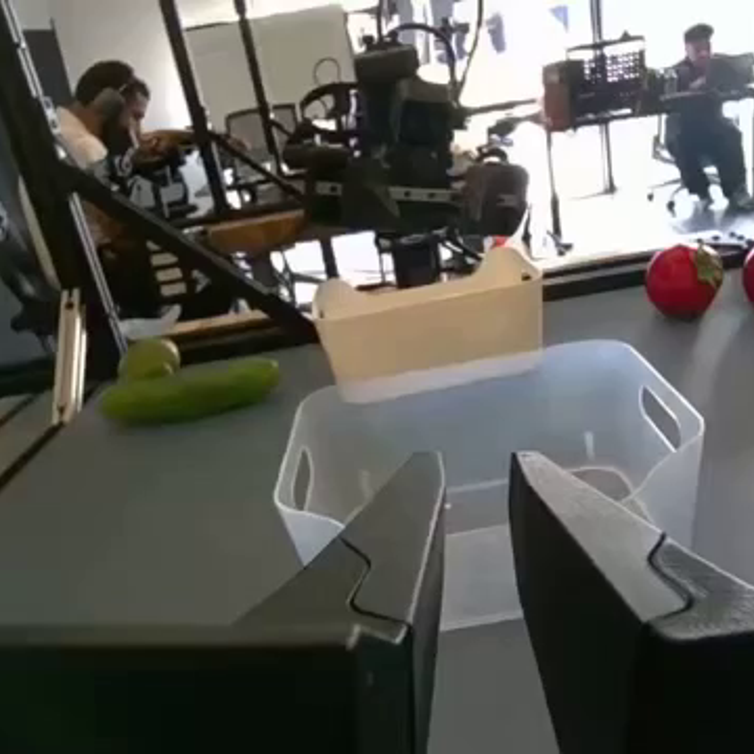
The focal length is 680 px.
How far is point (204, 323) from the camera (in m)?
0.784
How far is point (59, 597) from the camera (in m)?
0.396
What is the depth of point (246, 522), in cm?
43.8
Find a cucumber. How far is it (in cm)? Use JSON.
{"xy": [185, 396], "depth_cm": 60.6}
